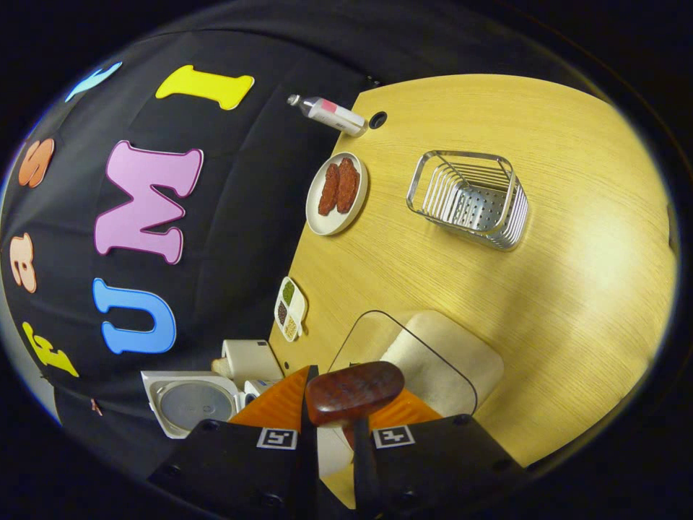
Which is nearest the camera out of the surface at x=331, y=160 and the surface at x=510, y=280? the surface at x=510, y=280
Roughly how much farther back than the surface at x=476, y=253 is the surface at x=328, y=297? ~24.5 centimetres
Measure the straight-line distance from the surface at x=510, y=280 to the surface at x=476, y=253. ~5.9 centimetres
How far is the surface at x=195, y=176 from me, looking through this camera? ~51.2 centimetres
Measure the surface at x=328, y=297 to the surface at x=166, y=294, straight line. ~51.3 centimetres
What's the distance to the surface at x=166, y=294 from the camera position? ~55.0 centimetres
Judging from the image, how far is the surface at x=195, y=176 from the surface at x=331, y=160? ~38.5 centimetres
